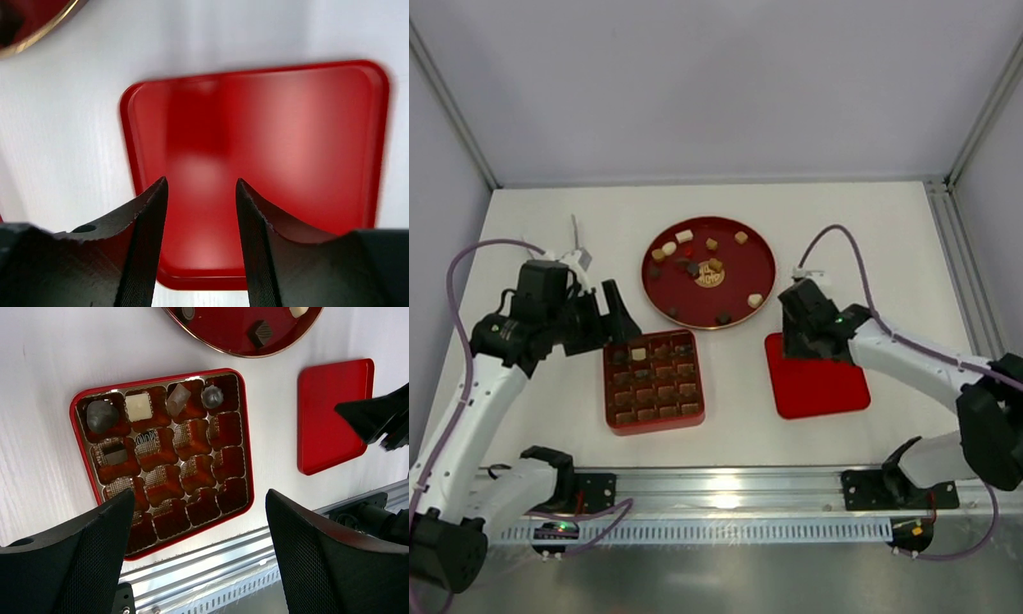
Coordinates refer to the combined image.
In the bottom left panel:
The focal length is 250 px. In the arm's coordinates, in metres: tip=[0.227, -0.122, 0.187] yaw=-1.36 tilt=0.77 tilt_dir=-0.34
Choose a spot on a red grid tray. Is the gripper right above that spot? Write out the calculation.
Red grid tray: at (246, 460)
Where the gripper would land: (136, 448)
Error right in the image ≈ 0.128 m
Error up in the image ≈ -0.021 m
Image right, in the arm's axes = (cos(yaw), sin(yaw)) = (cos(-1.36), sin(-1.36)) = (0.209, -0.978)
Image up, in the arm's axes = (-sin(yaw), cos(yaw)) = (0.978, 0.209)
Move = error right × image right + error up × image up = 0.128 × (0.209, -0.978) + (-0.021) × (0.978, 0.209) = (0.006, -0.130) m
New position = tip + move = (0.227, -0.122) + (0.006, -0.130) = (0.233, -0.252) m
Length of the move = √(0.006² + (-0.130)²) = 0.130 m
Lined up (within 0.02 m)? 0.130 ≥ 0.02, so no
